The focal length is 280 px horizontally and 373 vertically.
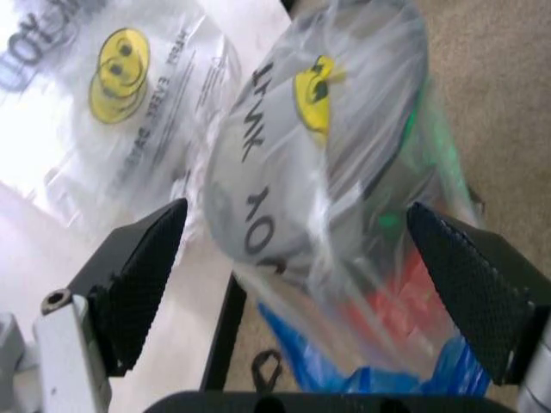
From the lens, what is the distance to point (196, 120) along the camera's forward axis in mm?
450

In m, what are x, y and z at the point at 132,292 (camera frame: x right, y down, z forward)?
(-0.041, 0.018, 0.082)

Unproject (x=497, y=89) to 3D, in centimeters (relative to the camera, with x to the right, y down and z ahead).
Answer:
(34.9, -14.0, 43.6)

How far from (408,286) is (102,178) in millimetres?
355

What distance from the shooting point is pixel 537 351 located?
7.2 centimetres

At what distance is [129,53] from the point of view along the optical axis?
1.316 feet

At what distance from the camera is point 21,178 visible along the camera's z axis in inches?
12.08

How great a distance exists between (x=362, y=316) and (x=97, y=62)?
397 millimetres

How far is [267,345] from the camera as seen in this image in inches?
19.92

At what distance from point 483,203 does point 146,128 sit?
1.549 ft

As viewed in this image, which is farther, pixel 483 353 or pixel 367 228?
pixel 367 228

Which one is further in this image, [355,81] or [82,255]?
[82,255]

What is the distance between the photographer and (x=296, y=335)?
0.765 ft

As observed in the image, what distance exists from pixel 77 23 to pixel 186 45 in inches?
5.96

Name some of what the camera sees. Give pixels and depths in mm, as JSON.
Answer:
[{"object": "bag", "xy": [284, 172], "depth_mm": 217}]

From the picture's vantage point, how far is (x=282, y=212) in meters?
0.21

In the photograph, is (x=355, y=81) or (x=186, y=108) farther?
(x=186, y=108)

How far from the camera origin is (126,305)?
3.12 inches
